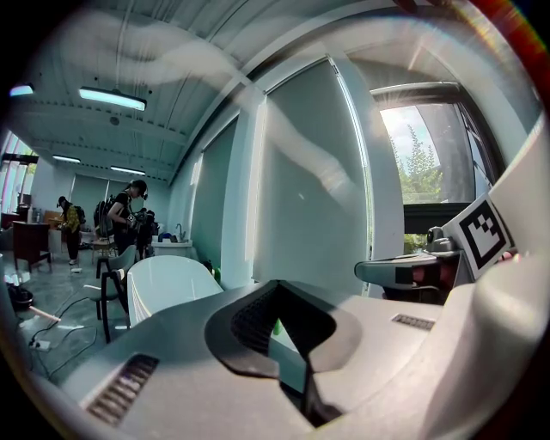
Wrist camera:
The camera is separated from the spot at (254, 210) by 99.5 centimeters.
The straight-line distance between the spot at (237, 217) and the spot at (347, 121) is 94.0 centimeters.
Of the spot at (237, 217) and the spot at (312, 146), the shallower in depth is the spot at (312, 146).
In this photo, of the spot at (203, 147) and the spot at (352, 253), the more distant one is the spot at (203, 147).
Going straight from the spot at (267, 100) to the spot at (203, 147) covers 166.2 centimeters.
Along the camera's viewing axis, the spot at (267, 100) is 110.2 centimeters out.
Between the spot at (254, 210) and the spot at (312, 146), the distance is 61.0 centimeters.
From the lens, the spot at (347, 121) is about 58.9 centimeters away.
